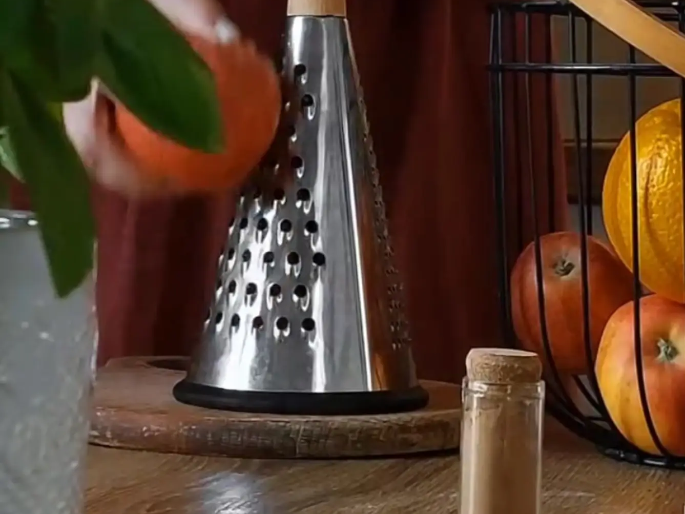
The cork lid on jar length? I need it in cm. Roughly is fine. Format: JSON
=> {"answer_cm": 3}
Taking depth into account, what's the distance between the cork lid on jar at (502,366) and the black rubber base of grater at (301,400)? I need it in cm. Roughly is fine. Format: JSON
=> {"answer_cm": 23}
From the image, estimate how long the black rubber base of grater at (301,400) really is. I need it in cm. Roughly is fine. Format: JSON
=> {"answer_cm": 12}
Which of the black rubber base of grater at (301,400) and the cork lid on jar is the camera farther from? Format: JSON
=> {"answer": "black rubber base of grater"}
